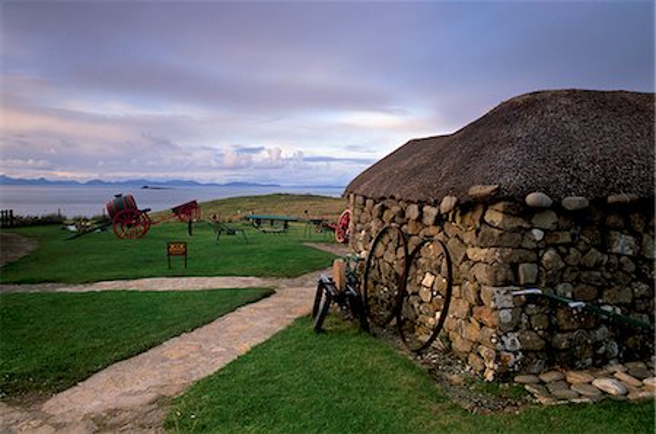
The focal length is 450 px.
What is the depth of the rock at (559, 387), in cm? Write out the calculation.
Edges: (546, 387), (569, 387)
Real size ≈ 26.4 cm
Size in the image = 569 − 546 = 23 px
Distance from the camera = focal length × real size / size in the image = 450 × 26.4 / 23 = 516.5 cm
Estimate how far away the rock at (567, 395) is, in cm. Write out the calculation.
Edges: (552, 394), (578, 394)
Real size ≈ 28.3 cm
Size in the image = 578 − 552 = 26 px
Distance from the camera = focal length × real size / size in the image = 450 × 28.3 / 26 = 489.8 cm
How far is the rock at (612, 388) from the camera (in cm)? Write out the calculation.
Edges: (592, 380), (627, 392)
Real size ≈ 40.6 cm
Size in the image = √((627 − 592)² + (392 − 380)²) = 37 px
Distance from the camera = focal length × real size / size in the image = 450 × 40.6 / 37 = 493.8 cm
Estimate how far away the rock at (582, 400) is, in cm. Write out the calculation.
Edges: (570, 401), (594, 400)
Real size ≈ 25.1 cm
Size in the image = √((594 − 570)² + (401 − 400)²) = 24 px
Distance from the camera = focal length × real size / size in the image = 450 × 25.1 / 24 = 470.6 cm
